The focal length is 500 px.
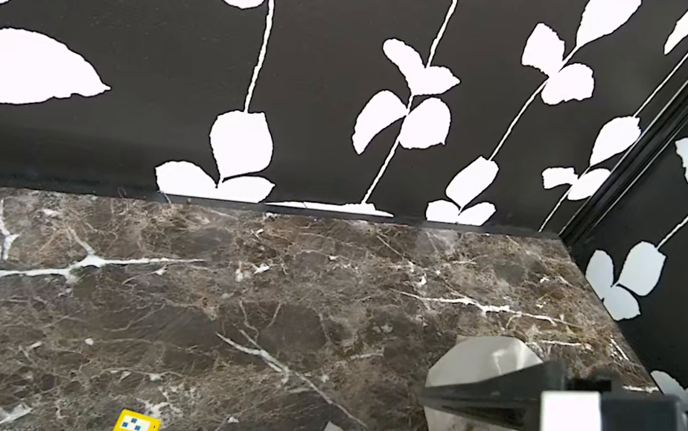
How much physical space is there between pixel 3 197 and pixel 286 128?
0.934 feet

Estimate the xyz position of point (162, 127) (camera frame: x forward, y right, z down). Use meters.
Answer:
(0.589, -0.190, -0.087)

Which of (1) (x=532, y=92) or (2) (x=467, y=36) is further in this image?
(1) (x=532, y=92)

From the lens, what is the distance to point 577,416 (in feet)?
0.54

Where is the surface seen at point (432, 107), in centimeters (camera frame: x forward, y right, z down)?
(66.8, 12.3, -13.3)

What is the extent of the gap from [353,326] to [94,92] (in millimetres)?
345

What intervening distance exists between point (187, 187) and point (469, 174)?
0.41 metres

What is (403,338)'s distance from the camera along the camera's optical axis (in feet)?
1.94

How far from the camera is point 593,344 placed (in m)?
0.72

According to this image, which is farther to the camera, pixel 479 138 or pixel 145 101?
pixel 479 138

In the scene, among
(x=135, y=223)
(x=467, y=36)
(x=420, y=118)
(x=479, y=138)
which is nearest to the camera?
(x=135, y=223)

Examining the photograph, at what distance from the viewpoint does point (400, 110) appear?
0.66 meters

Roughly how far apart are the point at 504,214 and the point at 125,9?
0.63m

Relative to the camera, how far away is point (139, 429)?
39.4 cm

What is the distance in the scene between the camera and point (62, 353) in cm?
44.8

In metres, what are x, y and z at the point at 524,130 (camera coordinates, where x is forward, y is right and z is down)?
(0.742, 0.279, -0.120)

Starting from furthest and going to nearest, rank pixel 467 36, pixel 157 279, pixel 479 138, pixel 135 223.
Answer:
pixel 479 138 > pixel 467 36 > pixel 135 223 > pixel 157 279

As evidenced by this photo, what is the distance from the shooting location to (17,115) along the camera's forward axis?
1.776 feet

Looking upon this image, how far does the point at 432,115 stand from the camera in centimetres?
67.5

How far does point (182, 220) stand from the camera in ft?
1.96

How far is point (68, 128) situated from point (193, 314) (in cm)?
22.1

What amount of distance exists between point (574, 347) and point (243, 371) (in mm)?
488

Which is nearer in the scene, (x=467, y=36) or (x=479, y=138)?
(x=467, y=36)
